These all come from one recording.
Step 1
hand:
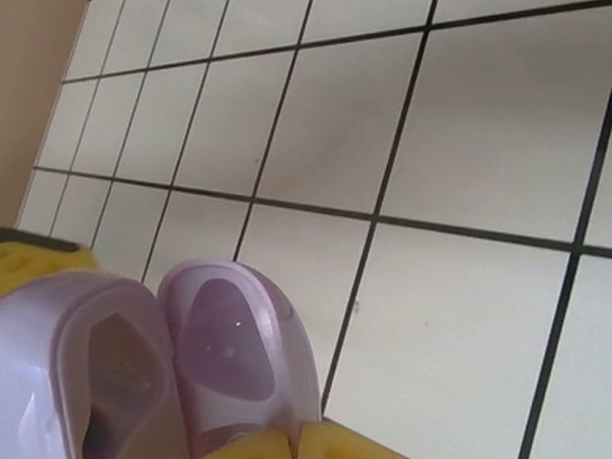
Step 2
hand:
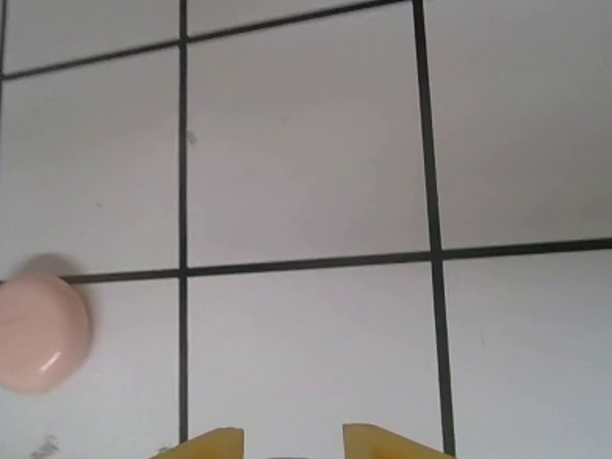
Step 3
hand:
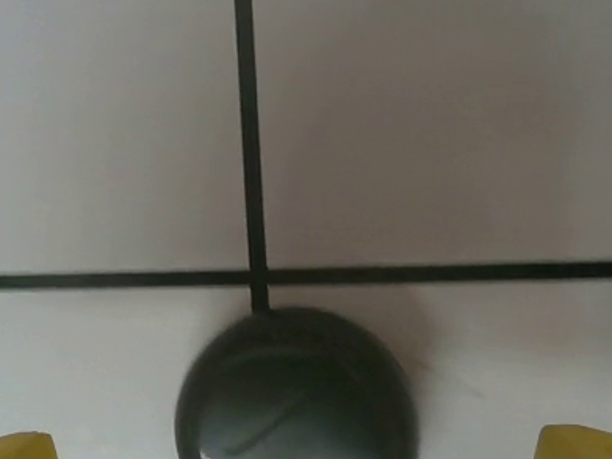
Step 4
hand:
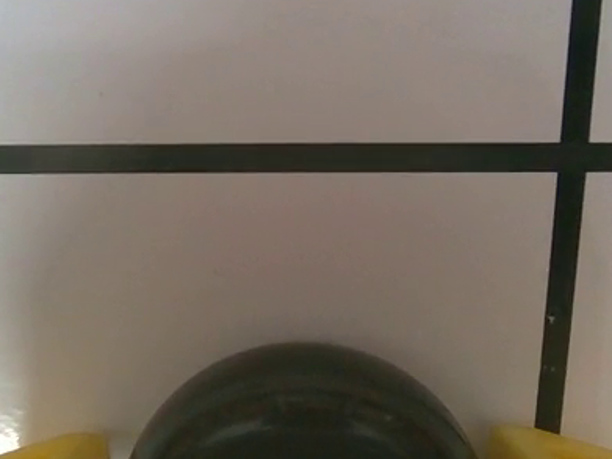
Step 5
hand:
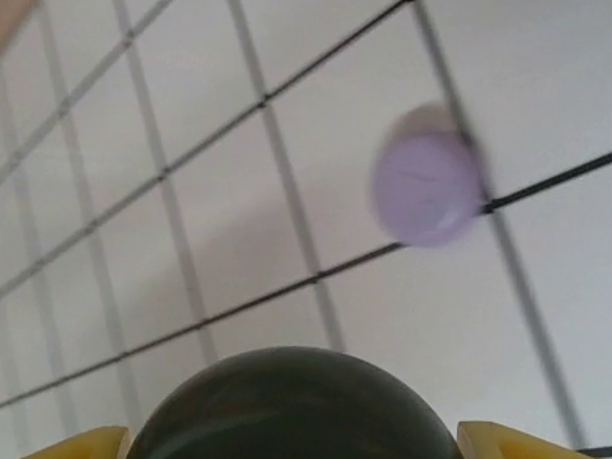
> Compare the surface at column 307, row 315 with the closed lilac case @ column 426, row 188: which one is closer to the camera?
closed lilac case @ column 426, row 188
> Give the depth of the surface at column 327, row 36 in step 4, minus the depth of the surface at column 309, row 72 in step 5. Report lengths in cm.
-23.3
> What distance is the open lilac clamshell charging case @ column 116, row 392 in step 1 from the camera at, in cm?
8.8
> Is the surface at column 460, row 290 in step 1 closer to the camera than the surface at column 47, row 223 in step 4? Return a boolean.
false
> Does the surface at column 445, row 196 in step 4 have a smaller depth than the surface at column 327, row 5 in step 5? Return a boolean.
true
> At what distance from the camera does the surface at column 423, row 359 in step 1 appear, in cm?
26.5
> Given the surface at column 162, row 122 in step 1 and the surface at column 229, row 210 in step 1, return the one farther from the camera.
surface at column 162, row 122 in step 1
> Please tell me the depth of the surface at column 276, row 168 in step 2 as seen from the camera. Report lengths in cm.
24.3
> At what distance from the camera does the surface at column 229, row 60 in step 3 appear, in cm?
13.2
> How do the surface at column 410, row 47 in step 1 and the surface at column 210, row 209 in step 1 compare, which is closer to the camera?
surface at column 410, row 47 in step 1
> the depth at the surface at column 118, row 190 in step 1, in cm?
51.4
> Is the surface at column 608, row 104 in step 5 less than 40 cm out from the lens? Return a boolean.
true
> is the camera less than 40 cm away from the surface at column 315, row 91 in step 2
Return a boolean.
true
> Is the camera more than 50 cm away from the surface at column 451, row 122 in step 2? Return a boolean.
false
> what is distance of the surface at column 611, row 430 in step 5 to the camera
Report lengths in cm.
22.7
